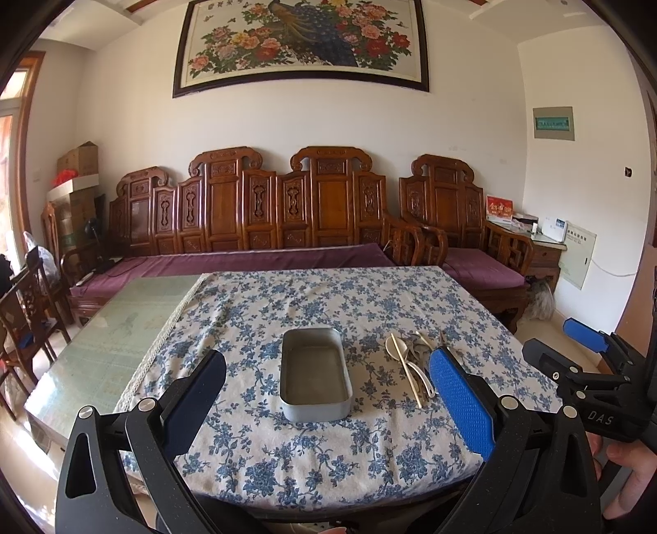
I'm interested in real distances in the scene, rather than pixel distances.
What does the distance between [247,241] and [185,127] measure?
0.97m

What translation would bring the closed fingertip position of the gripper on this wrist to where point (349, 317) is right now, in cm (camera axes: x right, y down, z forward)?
(5.9, 6.8, 55.5)

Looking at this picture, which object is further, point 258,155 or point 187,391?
point 258,155

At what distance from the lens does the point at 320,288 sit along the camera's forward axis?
83.6 cm

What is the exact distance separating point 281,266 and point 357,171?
30.85 inches

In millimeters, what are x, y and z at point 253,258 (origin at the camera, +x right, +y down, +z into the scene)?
(-426, -123, 1408)

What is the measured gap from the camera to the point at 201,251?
5.030 feet

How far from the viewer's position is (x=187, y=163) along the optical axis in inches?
55.78

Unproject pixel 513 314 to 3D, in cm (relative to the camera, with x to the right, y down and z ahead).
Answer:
(115.0, 21.7, 125.5)

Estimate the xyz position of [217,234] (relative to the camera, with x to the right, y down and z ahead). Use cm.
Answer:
(-72.0, -29.5, 152.2)

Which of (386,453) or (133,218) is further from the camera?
(133,218)

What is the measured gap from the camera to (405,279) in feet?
2.99

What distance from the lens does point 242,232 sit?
1532 mm

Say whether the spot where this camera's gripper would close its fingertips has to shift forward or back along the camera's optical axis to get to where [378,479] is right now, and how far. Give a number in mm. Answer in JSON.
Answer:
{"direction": "forward", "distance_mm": 151}

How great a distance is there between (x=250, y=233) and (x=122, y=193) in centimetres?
115.8

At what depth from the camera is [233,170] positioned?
1442 mm

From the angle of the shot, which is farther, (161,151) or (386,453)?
(161,151)

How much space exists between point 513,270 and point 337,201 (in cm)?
118.9

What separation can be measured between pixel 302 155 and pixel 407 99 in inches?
33.45

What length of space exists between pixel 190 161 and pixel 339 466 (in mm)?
1830

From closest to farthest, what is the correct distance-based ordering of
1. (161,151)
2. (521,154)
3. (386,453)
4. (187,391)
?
(187,391)
(386,453)
(161,151)
(521,154)

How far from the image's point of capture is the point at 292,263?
134.2 centimetres

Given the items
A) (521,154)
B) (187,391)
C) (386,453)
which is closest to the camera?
(187,391)

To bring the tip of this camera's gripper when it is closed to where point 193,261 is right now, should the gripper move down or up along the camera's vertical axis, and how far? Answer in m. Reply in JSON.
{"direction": "up", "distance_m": 0.144}

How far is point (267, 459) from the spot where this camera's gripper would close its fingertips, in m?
0.32

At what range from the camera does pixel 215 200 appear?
1.48 metres

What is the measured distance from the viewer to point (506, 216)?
62.88 inches
